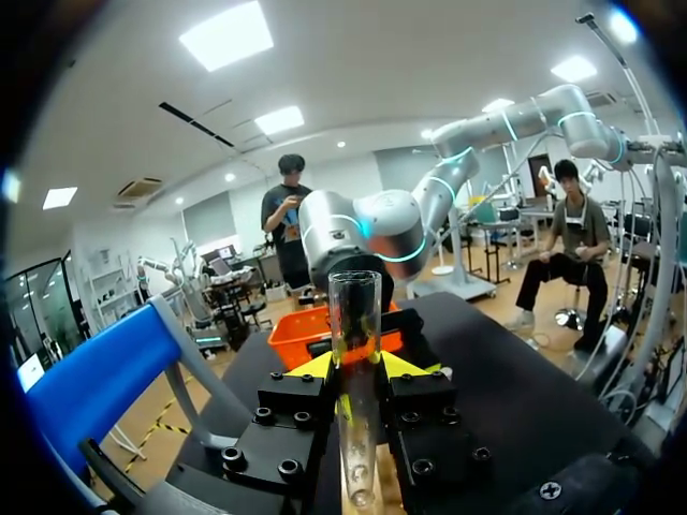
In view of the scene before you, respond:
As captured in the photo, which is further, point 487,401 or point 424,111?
point 424,111

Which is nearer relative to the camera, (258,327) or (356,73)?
(356,73)

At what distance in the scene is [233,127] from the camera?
221.7cm

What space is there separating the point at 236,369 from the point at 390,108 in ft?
12.248

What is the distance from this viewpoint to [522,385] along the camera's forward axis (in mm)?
260

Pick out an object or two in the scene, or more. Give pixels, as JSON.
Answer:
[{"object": "tube", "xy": [355, 366]}]

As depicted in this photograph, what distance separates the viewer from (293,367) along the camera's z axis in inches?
18.00

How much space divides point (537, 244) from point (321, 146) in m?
4.363

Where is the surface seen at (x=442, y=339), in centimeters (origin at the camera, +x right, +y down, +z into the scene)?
(19.8, 15.9, 46.9)

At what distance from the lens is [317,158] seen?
4574 millimetres

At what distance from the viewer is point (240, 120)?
2140 mm

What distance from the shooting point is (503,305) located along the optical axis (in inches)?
73.34

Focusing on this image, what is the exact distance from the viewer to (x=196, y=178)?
10.365 ft

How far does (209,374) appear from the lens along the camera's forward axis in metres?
0.212

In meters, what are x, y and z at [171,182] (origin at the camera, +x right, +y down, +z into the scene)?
(-3.337, -1.564, 2.926)

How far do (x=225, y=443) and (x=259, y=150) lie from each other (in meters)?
3.970

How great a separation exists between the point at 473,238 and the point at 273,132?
4388 millimetres

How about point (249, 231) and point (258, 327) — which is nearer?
point (258, 327)
